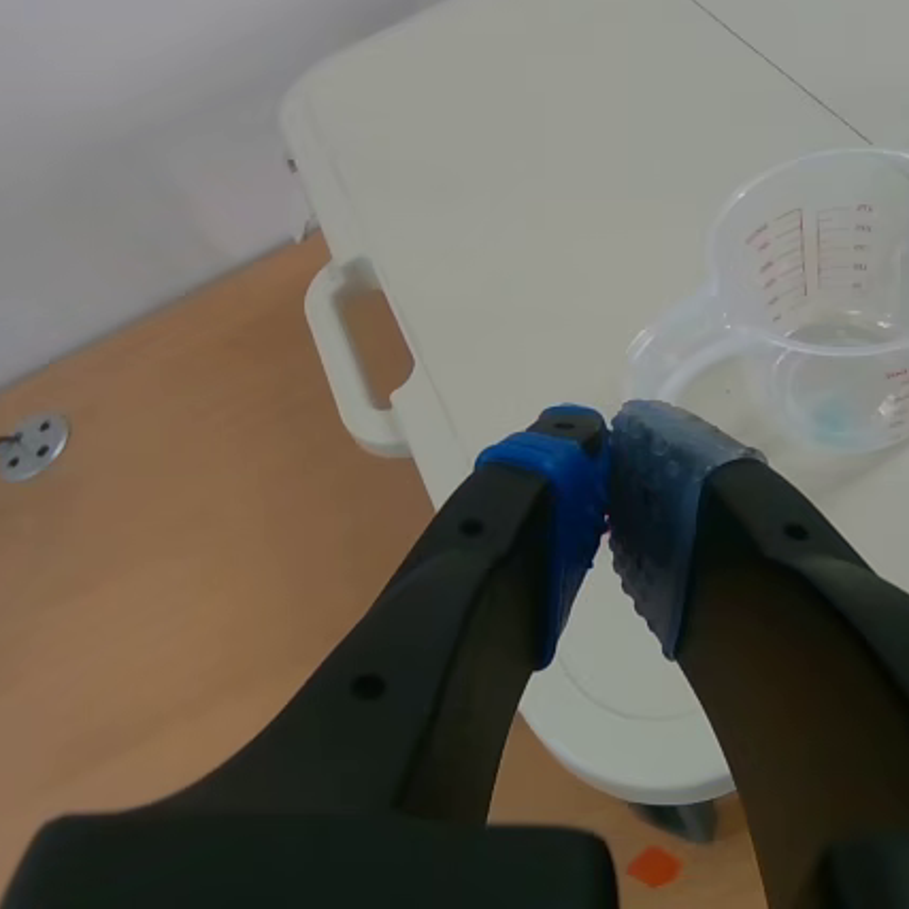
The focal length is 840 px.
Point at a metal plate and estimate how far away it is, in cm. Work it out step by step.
Pixel: (41, 435)
Edges: (1, 473), (63, 418)
Size in the image = √((63 - 1)² + (473 - 418)²) = 83 px
Actual size ≈ 7.1 cm
Distance = focal length · actual size / size in the image = 840 · 7.1 / 83 = 71.9 cm
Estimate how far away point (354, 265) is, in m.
0.461
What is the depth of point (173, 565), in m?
0.638
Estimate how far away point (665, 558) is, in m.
0.095
